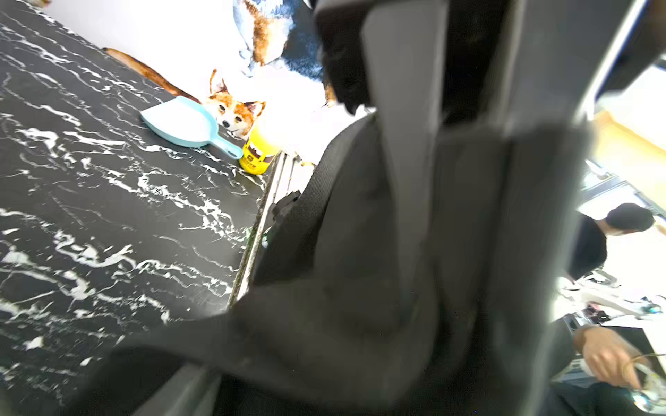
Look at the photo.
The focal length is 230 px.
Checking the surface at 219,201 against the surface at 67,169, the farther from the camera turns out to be the surface at 219,201.
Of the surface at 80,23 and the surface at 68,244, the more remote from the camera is the surface at 80,23.
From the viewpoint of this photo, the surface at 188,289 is 36.6 centimetres away.
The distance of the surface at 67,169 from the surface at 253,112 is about 39.3 centimetres.
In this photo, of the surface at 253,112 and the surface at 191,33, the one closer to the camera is the surface at 191,33.
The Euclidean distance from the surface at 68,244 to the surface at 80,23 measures 52.8 centimetres.
